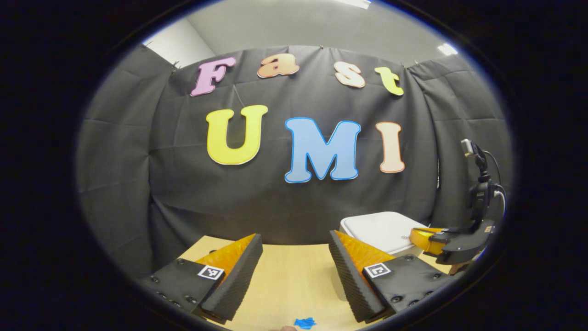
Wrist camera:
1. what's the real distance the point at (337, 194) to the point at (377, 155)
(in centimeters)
25.1 cm.
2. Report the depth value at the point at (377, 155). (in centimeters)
54.0 cm.
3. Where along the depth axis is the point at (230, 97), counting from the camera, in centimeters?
53.7 cm.
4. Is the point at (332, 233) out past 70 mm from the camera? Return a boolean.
True
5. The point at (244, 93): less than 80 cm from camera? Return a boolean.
True
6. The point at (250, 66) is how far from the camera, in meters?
0.525 m.
